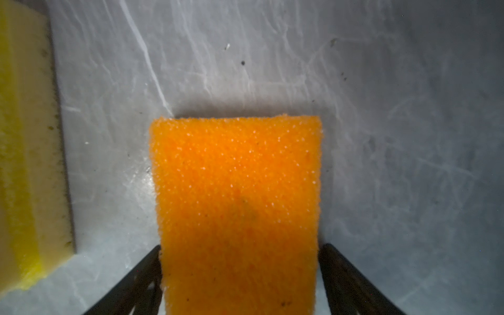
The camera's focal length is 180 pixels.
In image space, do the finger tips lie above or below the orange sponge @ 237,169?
Below
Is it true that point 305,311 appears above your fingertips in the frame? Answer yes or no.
No
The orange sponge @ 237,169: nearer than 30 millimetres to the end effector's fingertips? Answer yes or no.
No
